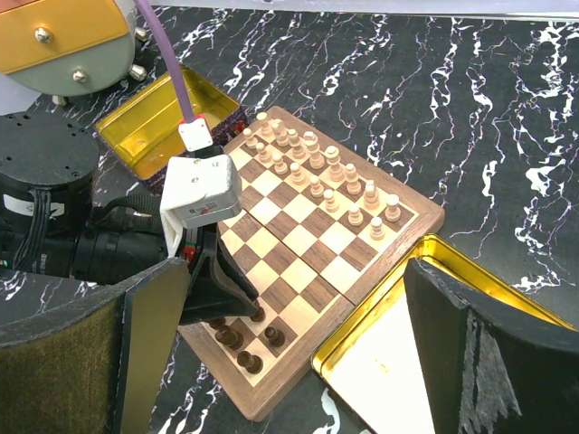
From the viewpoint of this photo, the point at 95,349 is 8.9 cm away.
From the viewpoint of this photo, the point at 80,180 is 23.1 cm away.
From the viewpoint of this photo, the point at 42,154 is 22.7 cm away.
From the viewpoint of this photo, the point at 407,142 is 49.8 cm away.
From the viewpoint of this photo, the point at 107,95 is 72.2 cm away.
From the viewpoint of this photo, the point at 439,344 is 10.8 cm away.
